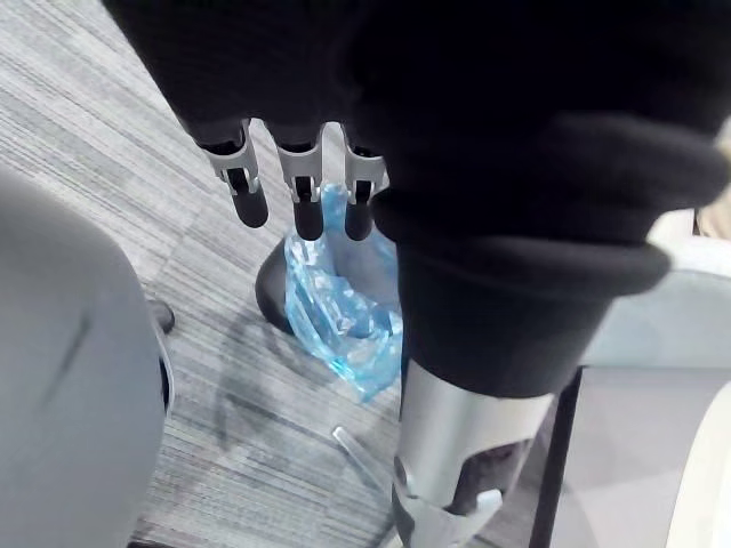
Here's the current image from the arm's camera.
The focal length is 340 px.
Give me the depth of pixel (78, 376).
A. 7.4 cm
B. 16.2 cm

B. 16.2 cm

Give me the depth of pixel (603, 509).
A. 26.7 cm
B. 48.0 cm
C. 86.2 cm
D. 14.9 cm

C. 86.2 cm

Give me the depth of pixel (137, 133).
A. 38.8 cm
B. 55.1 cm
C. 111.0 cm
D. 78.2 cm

B. 55.1 cm

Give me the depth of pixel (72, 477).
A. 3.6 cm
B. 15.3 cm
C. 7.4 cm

B. 15.3 cm

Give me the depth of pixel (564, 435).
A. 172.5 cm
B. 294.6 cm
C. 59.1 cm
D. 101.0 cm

D. 101.0 cm

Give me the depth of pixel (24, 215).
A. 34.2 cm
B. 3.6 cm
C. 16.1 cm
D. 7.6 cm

C. 16.1 cm

